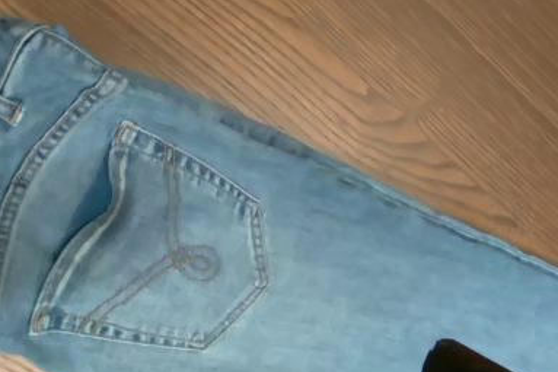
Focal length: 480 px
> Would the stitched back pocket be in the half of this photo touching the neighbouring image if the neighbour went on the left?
yes
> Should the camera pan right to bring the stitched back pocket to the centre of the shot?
no
